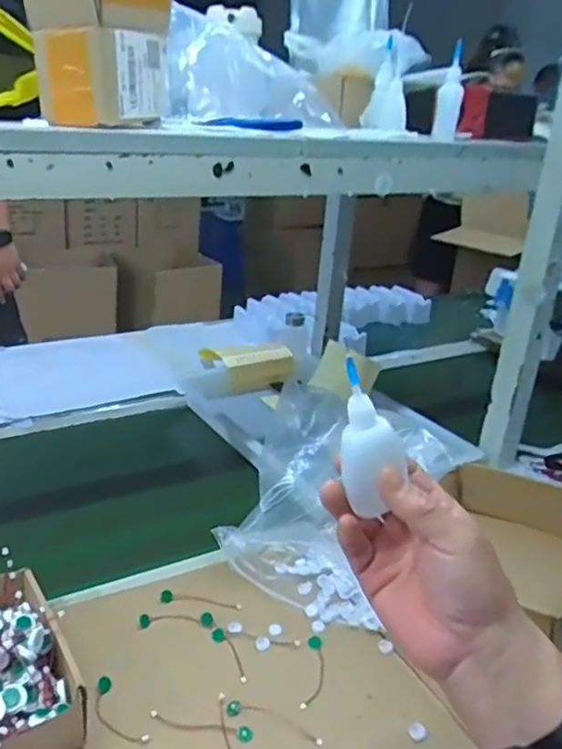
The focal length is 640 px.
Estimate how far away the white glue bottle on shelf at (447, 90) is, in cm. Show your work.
Edges: (461, 39), (441, 140)
Real size ≈ 12.6 cm
Size in pixels = sqrt((461 - 441)^2 + (140 - 39)^2) = 103 px
Distance = focal length * real size / size in pixels = 640 * 12.6 / 103 = 78.3 cm
